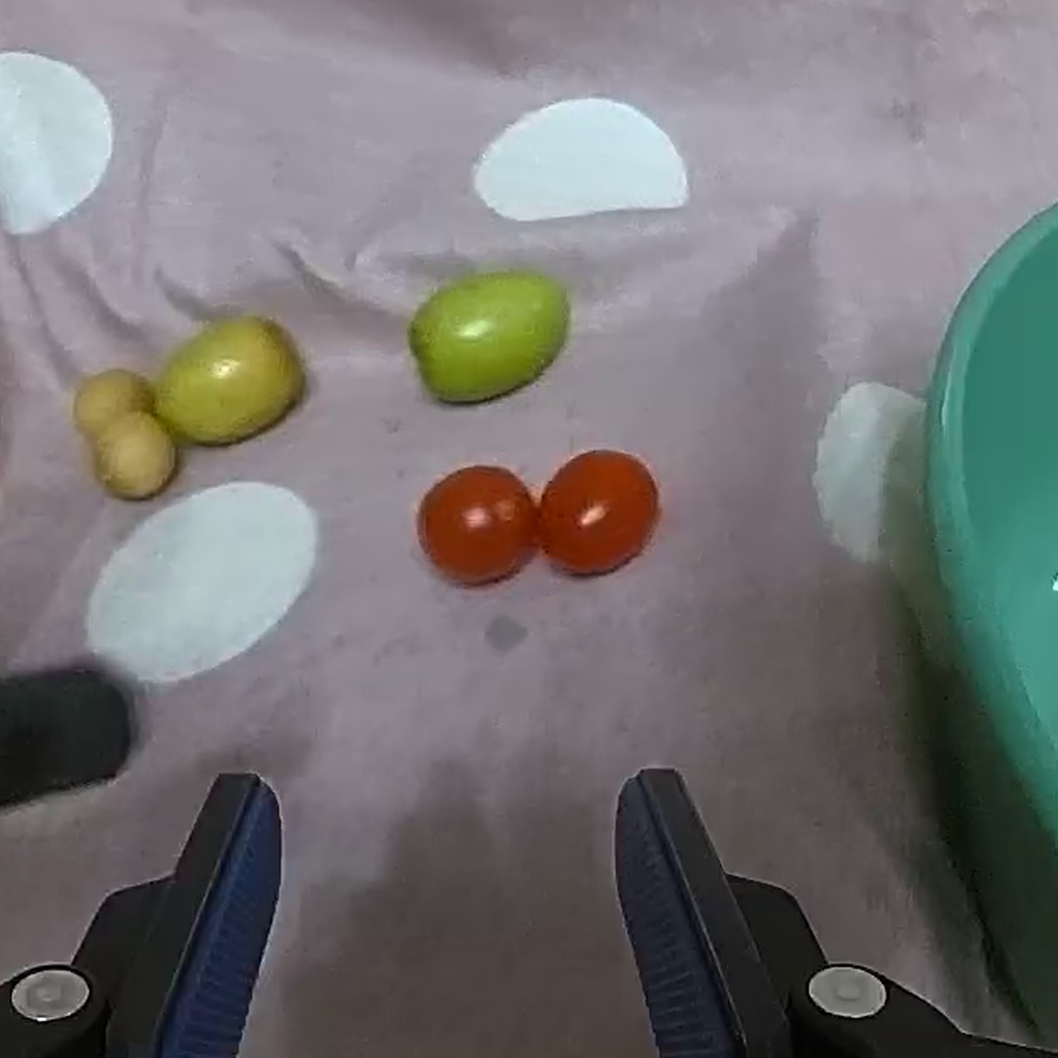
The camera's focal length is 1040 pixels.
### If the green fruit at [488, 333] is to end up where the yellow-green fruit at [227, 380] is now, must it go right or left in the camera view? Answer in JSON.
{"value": "left"}

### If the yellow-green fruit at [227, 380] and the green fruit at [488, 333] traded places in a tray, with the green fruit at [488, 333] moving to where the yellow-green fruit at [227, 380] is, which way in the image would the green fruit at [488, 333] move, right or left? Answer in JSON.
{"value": "left"}

